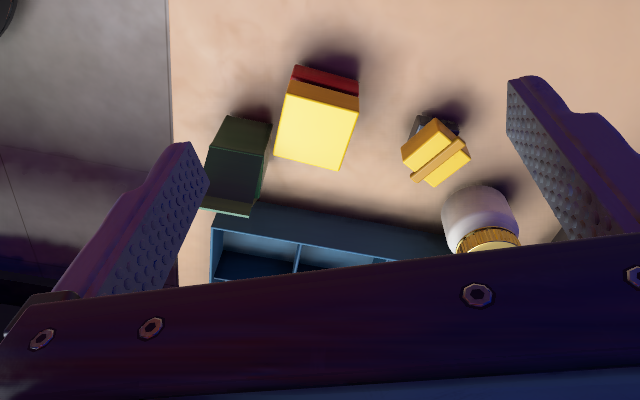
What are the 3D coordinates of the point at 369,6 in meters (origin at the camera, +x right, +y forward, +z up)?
(0.037, 0.311, 0.144)

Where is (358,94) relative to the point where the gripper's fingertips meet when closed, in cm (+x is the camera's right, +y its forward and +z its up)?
(2.2, 17.7, 6.0)

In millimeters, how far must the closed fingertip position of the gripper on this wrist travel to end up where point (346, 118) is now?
158

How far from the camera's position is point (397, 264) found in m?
0.066

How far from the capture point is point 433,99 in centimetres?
35.3

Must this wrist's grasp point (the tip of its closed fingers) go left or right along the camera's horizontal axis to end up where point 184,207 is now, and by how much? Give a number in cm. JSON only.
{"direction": "left", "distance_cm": 5.4}

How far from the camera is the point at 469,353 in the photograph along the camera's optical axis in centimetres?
5.2

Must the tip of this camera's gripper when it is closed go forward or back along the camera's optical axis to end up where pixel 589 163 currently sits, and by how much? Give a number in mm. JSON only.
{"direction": "back", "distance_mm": 57}

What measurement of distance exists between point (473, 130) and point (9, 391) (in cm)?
36.6

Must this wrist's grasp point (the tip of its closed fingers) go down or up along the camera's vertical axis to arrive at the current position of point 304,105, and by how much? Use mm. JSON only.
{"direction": "up", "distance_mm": 45}

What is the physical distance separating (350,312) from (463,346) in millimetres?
16

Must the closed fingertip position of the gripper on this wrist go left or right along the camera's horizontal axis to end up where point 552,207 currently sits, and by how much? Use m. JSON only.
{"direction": "right", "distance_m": 0.053}

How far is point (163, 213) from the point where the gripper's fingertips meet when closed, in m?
0.066

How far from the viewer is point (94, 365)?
0.064 meters

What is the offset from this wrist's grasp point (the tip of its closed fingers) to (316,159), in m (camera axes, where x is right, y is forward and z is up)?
(-0.011, 0.177, 0.009)

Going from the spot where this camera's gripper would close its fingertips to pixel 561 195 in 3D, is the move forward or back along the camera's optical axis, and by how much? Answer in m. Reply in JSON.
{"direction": "back", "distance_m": 0.047}

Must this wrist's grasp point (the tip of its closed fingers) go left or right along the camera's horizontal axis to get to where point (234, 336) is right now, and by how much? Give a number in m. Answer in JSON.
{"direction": "left", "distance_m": 0.021}

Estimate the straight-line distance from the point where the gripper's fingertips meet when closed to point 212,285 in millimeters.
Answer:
91

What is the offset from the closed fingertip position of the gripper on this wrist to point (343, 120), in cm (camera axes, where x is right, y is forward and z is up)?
(0.9, 15.5, 3.5)

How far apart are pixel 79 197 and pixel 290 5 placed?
4.511 feet
